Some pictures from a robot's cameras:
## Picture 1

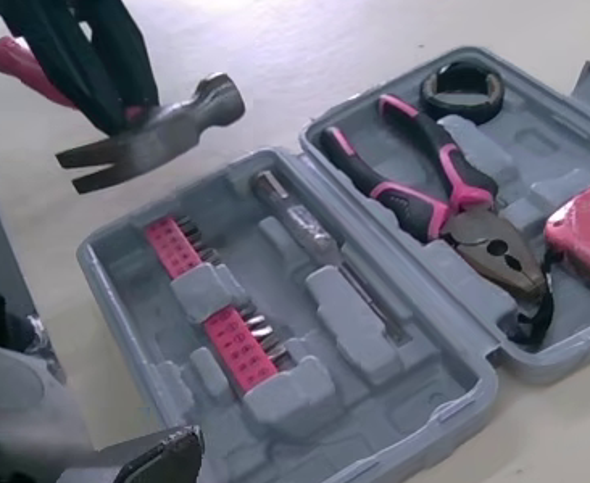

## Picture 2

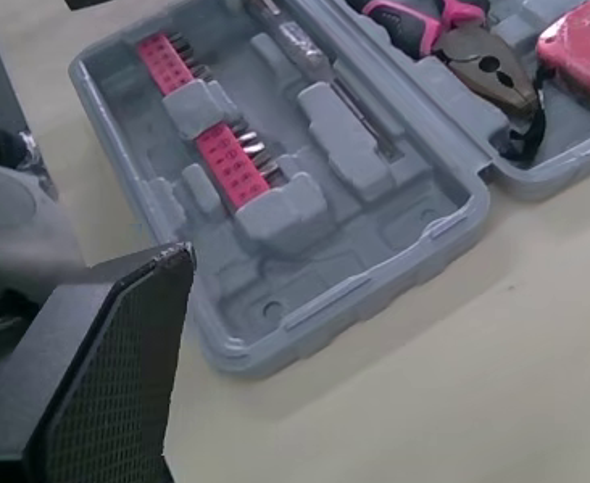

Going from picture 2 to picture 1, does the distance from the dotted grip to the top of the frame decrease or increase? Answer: increase
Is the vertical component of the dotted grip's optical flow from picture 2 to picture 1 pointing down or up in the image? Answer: down
